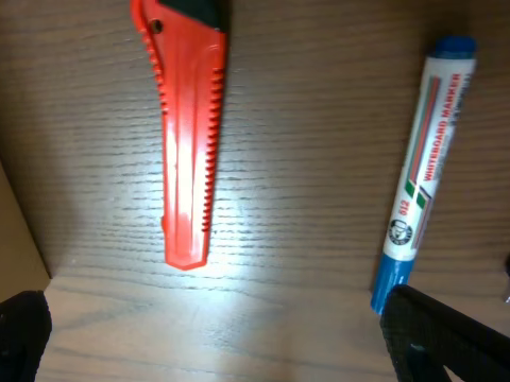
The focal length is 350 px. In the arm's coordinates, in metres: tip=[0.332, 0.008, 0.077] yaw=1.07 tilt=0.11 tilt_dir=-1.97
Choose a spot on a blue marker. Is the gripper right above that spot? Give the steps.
Blue marker: pixel (449, 64)
Spot straight below the gripper: (231, 182)
Offset right in the picture ≈ 0.081 m
Offset up in the picture ≈ 0.060 m
Picture right, in the arm's axes = (cos(yaw), sin(yaw)) = (cos(1.07), sin(1.07)) = (0.480, 0.877)
Picture up, in the arm's axes = (-sin(yaw), cos(yaw)) = (-0.877, 0.480)
Move = offset right × picture right + offset up × picture up = 0.081 × (0.480, 0.877) + 0.060 × (-0.877, 0.480) = (-0.014, 0.100) m
Goal = tip + move = (0.332, 0.008) + (-0.014, 0.100) = (0.318, 0.108) m
Length of the move = √((-0.014)² + 0.100²) = 0.101 m
Lined up (within 0.02 m)? 0.101 ≥ 0.02, so no
